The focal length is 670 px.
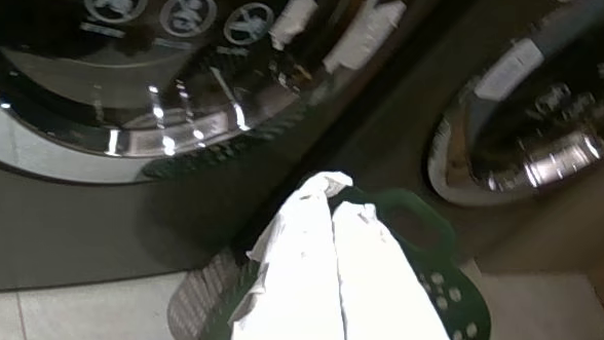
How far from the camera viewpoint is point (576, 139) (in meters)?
1.165

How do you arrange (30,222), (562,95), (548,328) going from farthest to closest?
(548,328) → (562,95) → (30,222)

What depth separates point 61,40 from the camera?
0.644 meters

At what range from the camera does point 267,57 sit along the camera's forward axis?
0.778 meters

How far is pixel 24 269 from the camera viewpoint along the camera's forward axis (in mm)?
943

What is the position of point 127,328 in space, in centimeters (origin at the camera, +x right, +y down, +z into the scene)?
(-28.4, 25.8, 104.7)

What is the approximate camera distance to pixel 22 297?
3.226ft

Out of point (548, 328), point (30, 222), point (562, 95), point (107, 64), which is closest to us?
point (107, 64)

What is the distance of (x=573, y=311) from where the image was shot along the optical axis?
5.878ft

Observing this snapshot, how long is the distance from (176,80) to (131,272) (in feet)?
1.464

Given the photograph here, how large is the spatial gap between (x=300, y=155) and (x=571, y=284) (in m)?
1.214

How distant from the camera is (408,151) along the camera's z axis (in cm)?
103.5

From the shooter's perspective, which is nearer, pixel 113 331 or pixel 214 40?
pixel 214 40

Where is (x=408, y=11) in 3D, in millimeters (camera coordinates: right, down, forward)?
(122, -180, 801)

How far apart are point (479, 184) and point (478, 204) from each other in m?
0.089

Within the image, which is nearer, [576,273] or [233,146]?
[233,146]

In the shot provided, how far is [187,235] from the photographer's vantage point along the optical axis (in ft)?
3.463

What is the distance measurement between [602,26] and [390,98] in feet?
0.928

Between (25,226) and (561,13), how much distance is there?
72.9cm

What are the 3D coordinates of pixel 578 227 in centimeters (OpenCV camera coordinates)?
(63.9, 13.6, 155.2)

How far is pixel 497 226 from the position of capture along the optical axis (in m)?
1.388

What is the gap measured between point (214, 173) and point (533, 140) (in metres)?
0.534
